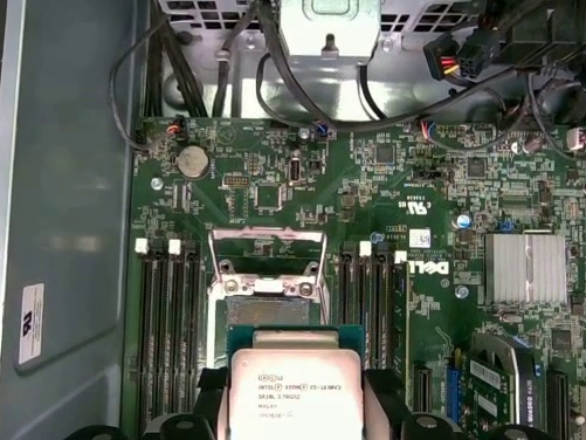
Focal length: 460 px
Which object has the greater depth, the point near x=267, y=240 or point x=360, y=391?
the point near x=267, y=240
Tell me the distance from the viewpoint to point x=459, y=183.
30.0 centimetres
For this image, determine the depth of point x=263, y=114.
31.3 centimetres
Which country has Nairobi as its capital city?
Nairobi is the capital of Kenya.
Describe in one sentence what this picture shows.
A gripper holds a processor chip over a circuit board inside an open metal case, with memory slots on both sides of the socket and cables running along the top.
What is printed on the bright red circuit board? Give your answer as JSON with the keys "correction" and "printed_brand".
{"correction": "the circuit board is green, not red", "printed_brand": "DELL"}
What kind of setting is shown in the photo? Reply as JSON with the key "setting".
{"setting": "the inside of an open computer case with a circuit board"}
